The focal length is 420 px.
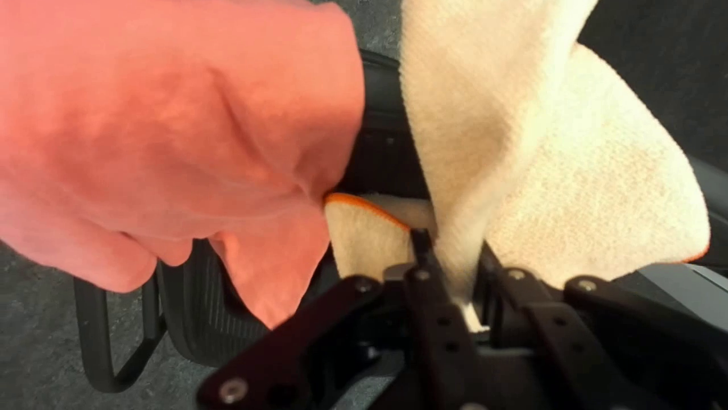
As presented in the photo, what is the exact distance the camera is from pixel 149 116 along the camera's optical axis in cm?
13.5

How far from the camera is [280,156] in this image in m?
0.161

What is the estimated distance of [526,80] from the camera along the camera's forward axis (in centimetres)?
13.1

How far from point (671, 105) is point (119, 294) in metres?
1.679

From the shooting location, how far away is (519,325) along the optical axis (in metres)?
0.111

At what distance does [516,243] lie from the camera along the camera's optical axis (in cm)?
16.5

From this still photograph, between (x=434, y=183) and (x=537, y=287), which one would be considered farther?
(x=434, y=183)

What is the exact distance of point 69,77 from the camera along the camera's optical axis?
124 millimetres

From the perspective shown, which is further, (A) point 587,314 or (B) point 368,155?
(B) point 368,155

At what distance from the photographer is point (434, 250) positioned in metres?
0.151

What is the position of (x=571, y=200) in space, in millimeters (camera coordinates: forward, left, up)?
(162, -80, 2)

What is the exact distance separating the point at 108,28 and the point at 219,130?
42 millimetres

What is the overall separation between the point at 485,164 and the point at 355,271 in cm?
7.0

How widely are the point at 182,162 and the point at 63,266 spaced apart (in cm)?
13.4

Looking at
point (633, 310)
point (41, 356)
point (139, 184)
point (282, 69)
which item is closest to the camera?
point (633, 310)

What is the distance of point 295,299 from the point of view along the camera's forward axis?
0.304 meters

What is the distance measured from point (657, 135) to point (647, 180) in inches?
0.66

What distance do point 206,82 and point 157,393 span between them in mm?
1586

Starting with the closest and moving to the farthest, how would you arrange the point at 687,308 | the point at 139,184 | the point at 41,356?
the point at 139,184 < the point at 687,308 < the point at 41,356

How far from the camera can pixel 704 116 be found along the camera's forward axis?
1.169 metres

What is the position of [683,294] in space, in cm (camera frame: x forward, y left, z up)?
(64.9, -49.5, -13.8)

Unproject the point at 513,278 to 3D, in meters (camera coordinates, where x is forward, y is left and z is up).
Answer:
(0.127, -0.045, -0.022)

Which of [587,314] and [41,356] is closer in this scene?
[587,314]
